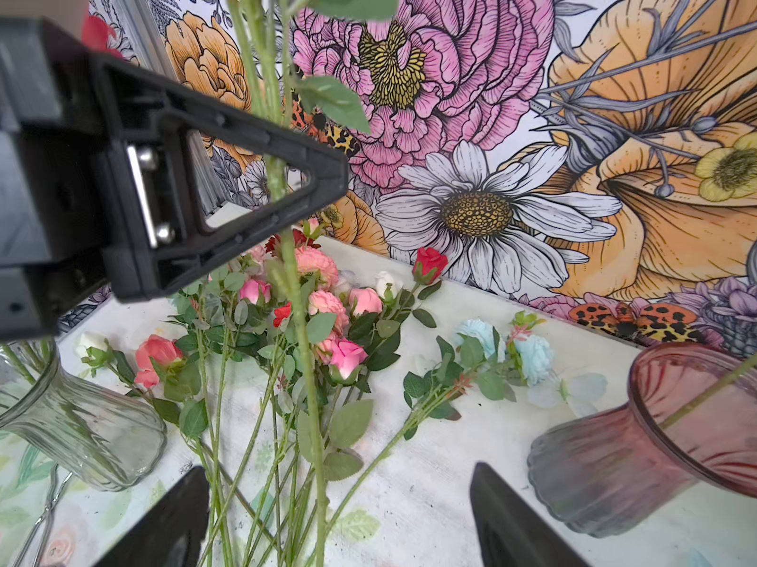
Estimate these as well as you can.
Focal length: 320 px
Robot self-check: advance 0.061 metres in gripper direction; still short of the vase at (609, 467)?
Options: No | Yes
Yes
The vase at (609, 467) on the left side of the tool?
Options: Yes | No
No
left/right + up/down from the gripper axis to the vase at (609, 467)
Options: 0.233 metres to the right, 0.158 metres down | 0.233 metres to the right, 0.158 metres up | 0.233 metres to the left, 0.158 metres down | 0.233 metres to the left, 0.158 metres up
0.233 metres to the right, 0.158 metres down
